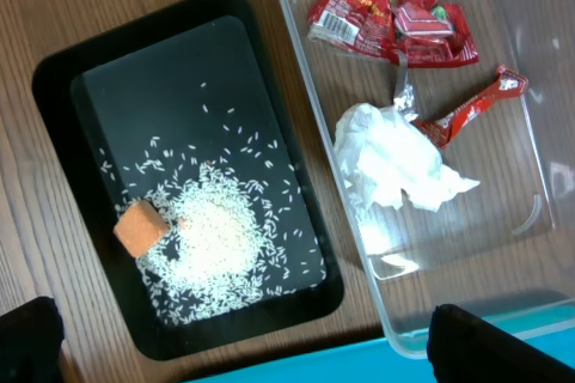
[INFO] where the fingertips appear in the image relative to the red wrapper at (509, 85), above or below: Below
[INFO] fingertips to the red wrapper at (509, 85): 12 inches
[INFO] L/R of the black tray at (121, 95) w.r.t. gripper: Left
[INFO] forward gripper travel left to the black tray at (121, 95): 10 inches
